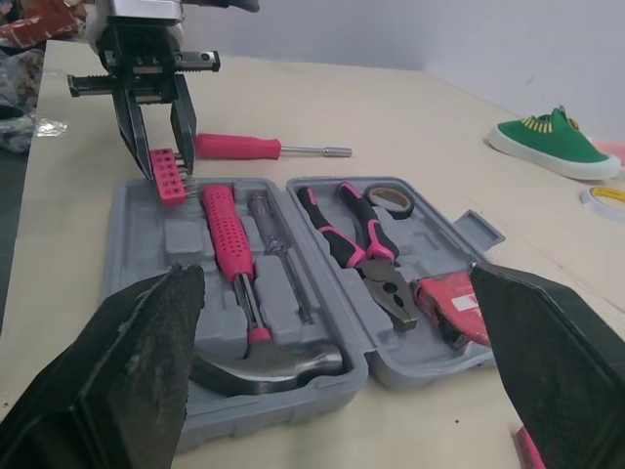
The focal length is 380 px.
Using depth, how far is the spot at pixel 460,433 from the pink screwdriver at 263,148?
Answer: The estimated distance from the pink screwdriver at 263,148 to the spot at pixel 460,433 is 30.4 cm.
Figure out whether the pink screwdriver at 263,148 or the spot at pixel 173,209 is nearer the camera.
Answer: From the camera's viewpoint, the closer of the spot at pixel 173,209 and the pink screwdriver at 263,148 is the spot at pixel 173,209.
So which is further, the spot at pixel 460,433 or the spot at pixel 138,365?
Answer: As for the spot at pixel 460,433 and the spot at pixel 138,365, the farther away is the spot at pixel 460,433.
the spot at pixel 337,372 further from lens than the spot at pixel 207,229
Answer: No
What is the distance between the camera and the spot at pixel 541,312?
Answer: In this image, the depth of the spot at pixel 541,312 is roughly 7.0 cm.
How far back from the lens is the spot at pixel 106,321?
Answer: The picture puts the spot at pixel 106,321 at a depth of 6.4 cm.
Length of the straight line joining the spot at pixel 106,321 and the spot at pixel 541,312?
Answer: The vector from the spot at pixel 106,321 to the spot at pixel 541,312 has a length of 7.7 cm.
